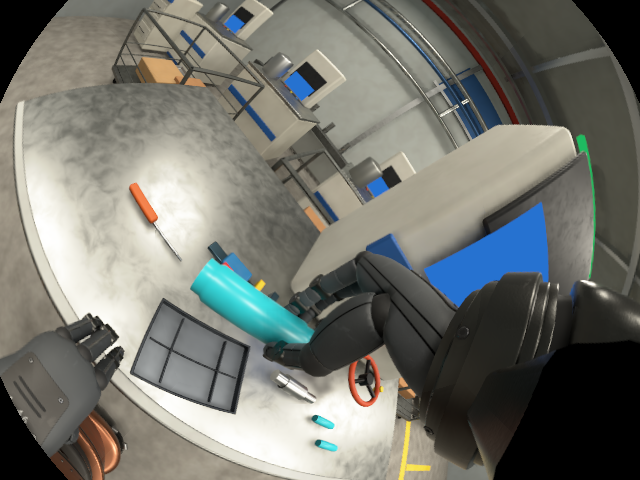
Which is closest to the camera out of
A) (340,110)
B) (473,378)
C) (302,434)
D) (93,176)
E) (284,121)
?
(473,378)

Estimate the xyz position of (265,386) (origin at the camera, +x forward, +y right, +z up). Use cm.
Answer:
(44.7, -14.4, -38.7)

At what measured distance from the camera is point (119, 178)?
354 millimetres

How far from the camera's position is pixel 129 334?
0.861 ft

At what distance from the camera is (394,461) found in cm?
157.7

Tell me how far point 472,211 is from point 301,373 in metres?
0.660

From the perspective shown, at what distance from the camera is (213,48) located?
1.637 meters

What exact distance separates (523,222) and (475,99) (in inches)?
192.45

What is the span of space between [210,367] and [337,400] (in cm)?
48.8

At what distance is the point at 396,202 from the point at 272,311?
2.090 feet

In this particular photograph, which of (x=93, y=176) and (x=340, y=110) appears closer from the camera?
(x=93, y=176)

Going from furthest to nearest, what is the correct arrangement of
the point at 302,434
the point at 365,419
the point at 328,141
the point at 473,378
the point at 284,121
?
the point at 328,141 → the point at 284,121 → the point at 365,419 → the point at 302,434 → the point at 473,378

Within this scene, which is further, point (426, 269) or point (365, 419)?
point (365, 419)

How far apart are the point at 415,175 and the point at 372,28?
4.858 metres

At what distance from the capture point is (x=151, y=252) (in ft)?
1.253

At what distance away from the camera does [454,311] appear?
0.195 feet

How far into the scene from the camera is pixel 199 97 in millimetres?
755

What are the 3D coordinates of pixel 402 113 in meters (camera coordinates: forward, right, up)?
(3.610, 1.732, 2.655)

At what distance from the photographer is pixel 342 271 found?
128mm

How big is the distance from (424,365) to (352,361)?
0.036m

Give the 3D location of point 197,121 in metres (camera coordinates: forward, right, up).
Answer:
(0.687, -0.522, 0.505)

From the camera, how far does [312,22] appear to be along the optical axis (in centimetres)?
298.1

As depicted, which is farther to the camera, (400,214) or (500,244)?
(400,214)
